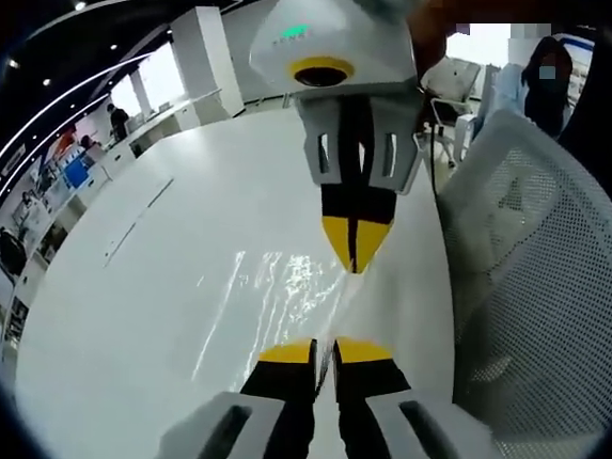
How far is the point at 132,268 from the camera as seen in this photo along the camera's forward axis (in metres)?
0.301

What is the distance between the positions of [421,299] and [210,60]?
3.779 metres

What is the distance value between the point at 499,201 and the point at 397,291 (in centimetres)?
14.8

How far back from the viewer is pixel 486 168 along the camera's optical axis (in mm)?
197

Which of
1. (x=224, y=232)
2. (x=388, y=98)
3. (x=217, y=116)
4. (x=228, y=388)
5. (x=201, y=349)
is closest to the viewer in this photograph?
(x=388, y=98)

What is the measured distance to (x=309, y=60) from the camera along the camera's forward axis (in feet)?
0.235

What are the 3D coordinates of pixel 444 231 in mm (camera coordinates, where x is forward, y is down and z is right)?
(251, 1, 176)

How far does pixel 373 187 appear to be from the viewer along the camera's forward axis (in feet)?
0.466

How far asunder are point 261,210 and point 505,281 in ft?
1.039

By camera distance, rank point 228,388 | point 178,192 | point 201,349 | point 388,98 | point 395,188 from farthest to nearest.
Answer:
point 178,192
point 201,349
point 228,388
point 395,188
point 388,98

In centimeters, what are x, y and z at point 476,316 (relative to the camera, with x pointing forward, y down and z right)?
(15.6, 8.1, 15.8)

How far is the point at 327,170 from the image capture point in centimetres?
15.5

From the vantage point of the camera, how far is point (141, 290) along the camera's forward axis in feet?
0.858

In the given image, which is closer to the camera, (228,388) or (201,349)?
(228,388)

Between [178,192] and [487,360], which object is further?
[178,192]

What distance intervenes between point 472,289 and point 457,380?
0.304 ft

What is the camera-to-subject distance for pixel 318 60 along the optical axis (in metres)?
0.071

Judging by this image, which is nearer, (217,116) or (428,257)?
(428,257)

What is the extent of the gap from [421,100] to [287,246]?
211 mm

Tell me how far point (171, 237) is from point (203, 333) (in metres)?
0.197

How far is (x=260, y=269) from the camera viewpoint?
0.253 m

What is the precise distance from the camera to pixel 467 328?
0.514ft

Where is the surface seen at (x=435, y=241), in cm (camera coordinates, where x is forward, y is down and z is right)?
(23.0, 1.3, 14.7)
